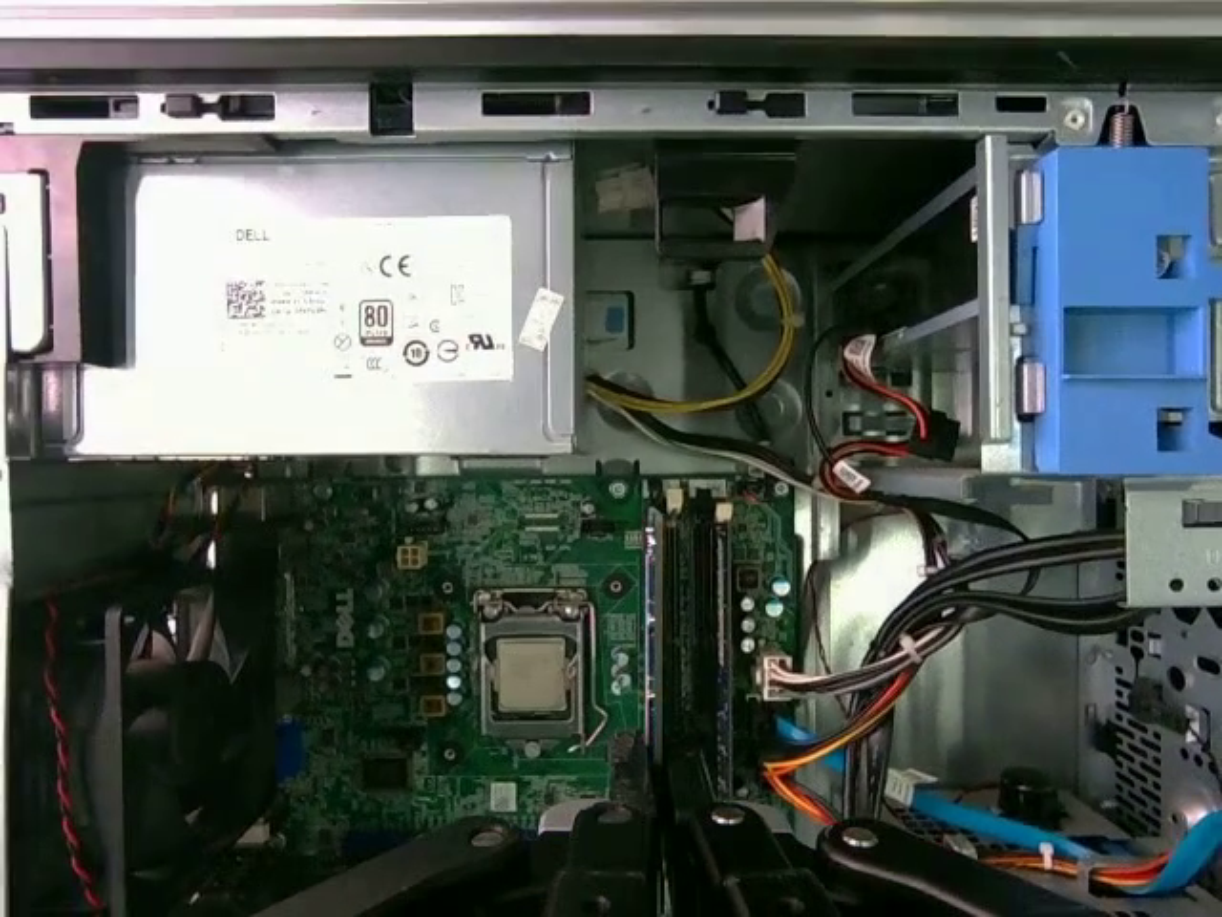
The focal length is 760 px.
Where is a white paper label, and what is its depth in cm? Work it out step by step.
Location: (375, 300)
Endpoints: (218, 301), (510, 298)
Span in pixels = sqrt((510 - 218)^2 + (301 - 298)^2) = 292 px
Actual span ≈ 7.6 cm
Depth = focal length * actual span / span in pixels = 760 * 7.6 / 292 = 19.8 cm
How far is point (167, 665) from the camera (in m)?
0.227
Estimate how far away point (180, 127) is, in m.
0.186
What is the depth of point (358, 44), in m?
0.179
